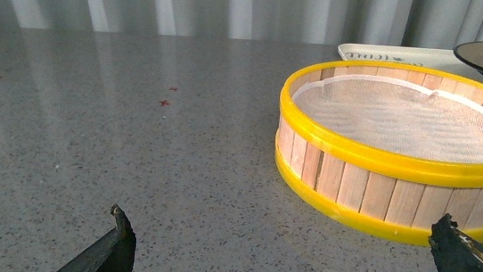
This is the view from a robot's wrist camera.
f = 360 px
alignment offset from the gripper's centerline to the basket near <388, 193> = Right: 8.5 cm; down: 6.9 cm.
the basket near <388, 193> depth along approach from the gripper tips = 11.6 cm.
